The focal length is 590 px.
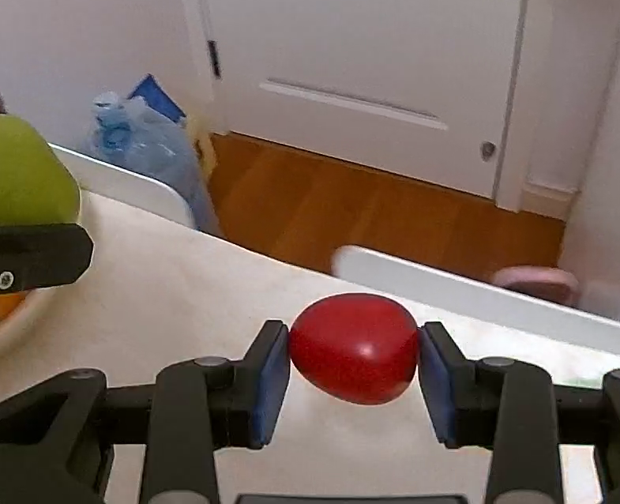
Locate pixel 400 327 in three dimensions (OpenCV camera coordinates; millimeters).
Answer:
(20, 17, 133)

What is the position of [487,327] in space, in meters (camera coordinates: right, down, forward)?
(0.095, 0.042, 0.306)

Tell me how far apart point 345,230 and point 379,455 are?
3.695ft

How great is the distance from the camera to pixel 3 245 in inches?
5.24

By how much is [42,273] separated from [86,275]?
9.02 inches

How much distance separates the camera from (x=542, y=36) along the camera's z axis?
3.341 feet

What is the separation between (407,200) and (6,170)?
1327 mm

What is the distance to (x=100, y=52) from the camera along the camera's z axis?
3.859 feet

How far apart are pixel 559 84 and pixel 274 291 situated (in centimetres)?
96.8

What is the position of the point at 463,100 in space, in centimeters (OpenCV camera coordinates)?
(33.2, -32.8, 122.3)

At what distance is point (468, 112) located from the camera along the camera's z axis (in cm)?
123.9

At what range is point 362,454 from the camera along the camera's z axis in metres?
0.276

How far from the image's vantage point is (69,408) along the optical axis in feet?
0.271

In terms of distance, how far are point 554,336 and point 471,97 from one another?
3.316ft

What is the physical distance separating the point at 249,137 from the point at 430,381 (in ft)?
5.145

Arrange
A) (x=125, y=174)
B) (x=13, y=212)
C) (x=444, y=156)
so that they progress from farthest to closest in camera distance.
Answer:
(x=444, y=156), (x=125, y=174), (x=13, y=212)

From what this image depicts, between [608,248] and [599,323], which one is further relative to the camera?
[608,248]

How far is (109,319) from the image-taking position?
34.0 centimetres

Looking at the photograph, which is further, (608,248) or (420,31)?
(420,31)

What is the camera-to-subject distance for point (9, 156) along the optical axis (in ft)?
0.490

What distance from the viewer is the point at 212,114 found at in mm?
1598

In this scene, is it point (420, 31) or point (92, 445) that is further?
point (420, 31)

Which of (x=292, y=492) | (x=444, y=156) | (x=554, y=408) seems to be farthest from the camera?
(x=444, y=156)
